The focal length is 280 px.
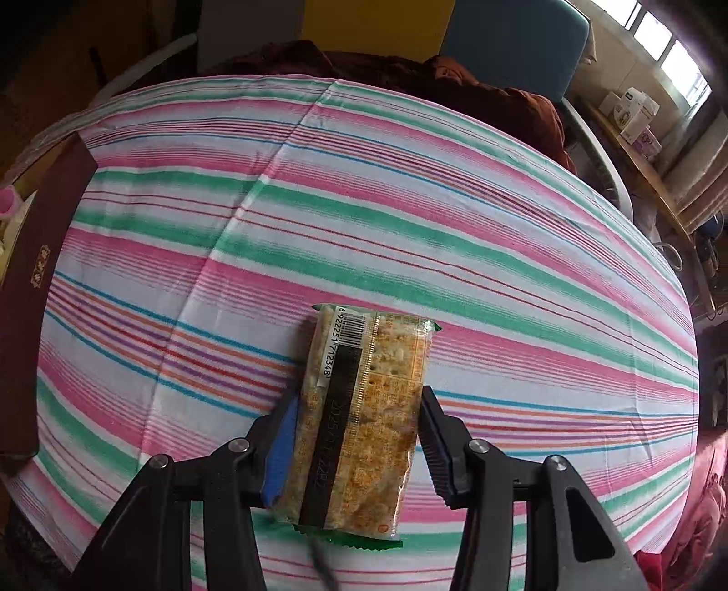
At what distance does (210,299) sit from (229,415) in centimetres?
5.8

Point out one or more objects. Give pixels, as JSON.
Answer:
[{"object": "clear cracker packet", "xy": [364, 409]}]

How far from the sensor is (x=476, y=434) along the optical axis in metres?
0.126

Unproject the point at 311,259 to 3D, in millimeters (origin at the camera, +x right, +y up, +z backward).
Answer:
(-24, 30, -144)

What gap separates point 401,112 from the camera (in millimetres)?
210

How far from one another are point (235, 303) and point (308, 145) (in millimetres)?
131

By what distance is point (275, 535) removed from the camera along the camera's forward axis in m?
0.095

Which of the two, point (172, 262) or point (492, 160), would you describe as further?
point (492, 160)

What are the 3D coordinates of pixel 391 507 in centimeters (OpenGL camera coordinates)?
(1.2, -7.0, -8.5)

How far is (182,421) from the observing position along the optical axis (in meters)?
0.106

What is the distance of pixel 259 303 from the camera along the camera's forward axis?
13.2 centimetres

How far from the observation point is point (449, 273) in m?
0.155

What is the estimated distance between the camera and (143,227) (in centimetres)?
13.5

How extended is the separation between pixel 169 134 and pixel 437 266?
0.836 ft

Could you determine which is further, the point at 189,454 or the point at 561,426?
the point at 561,426

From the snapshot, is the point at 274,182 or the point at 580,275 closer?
the point at 274,182

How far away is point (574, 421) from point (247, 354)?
204 mm

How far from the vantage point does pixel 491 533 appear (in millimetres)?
42
